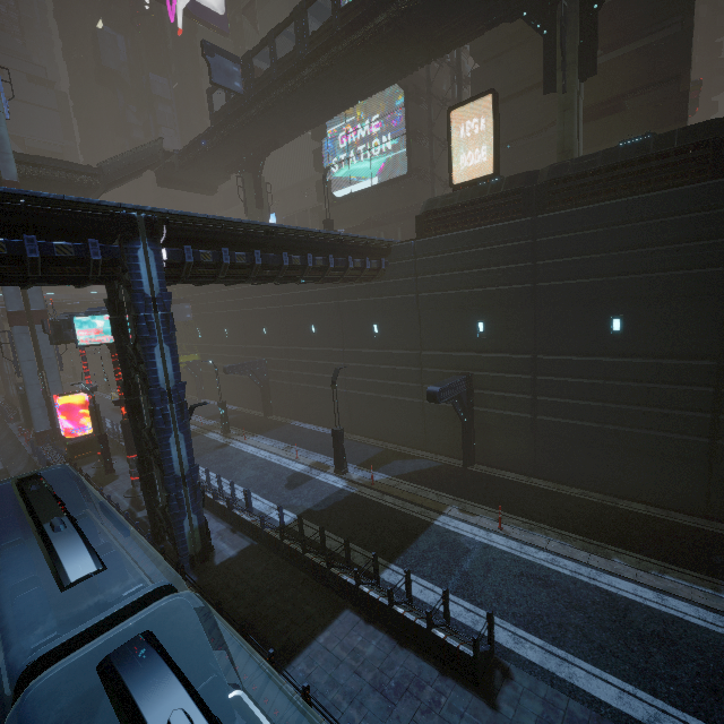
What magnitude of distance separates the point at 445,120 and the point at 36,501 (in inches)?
1533

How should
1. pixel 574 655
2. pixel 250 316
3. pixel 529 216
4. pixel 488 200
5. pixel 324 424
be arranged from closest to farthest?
pixel 574 655, pixel 529 216, pixel 488 200, pixel 324 424, pixel 250 316

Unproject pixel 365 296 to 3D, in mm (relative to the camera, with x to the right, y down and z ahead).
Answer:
(242, -3978, 22141)

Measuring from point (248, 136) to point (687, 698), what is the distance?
37.9 meters

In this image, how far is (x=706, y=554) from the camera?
38.4ft

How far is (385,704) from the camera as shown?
8102 mm

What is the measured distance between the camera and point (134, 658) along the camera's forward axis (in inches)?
164

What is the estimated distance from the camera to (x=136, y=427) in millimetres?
13578

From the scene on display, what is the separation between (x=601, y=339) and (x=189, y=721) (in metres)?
16.6

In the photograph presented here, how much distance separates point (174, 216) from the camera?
38.8 feet

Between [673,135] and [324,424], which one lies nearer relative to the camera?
[673,135]

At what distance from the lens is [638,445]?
47.0ft

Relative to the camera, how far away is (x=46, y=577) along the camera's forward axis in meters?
8.55

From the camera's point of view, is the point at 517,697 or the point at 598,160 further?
the point at 598,160

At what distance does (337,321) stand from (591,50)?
1825 centimetres

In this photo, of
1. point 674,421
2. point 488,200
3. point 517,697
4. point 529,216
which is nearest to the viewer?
point 517,697

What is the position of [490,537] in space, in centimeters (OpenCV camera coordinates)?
(473, 648, 1333)

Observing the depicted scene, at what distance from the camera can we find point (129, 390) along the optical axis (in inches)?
523

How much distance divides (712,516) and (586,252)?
10.9 metres

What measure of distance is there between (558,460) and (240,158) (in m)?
35.4

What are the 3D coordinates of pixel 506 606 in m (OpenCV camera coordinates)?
(4.13, 7.01, 10.36)

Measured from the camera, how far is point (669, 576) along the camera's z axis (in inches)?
433

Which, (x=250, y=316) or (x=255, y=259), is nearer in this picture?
(x=255, y=259)
